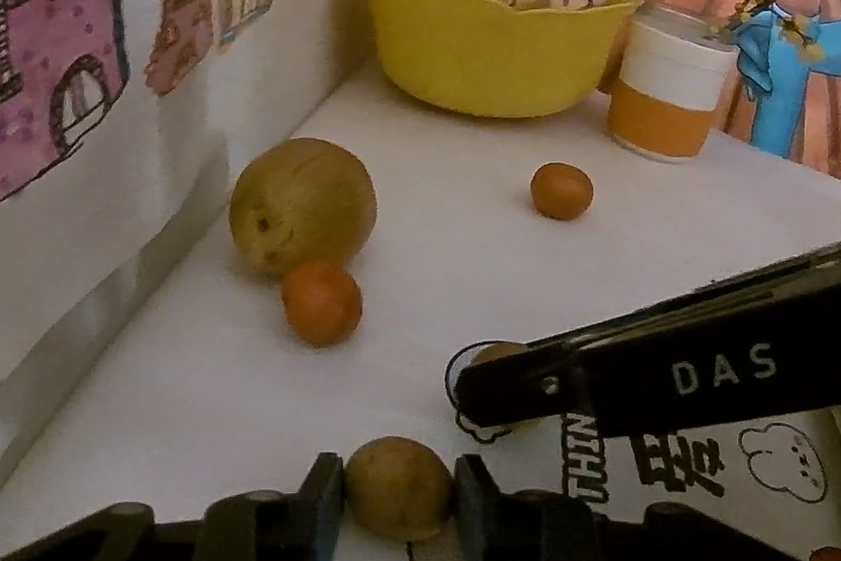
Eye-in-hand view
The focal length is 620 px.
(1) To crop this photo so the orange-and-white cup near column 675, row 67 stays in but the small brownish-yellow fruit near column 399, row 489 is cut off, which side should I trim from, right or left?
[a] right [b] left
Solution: [b] left
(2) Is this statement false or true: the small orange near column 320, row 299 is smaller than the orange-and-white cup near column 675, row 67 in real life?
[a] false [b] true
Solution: [b] true
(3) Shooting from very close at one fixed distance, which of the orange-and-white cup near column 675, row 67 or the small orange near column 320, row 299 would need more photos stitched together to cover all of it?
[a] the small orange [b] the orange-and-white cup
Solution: [b] the orange-and-white cup
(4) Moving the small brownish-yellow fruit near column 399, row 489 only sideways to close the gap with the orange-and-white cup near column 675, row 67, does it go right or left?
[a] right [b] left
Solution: [a] right
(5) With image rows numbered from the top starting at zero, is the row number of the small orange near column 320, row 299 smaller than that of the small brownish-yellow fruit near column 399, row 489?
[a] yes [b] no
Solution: [a] yes
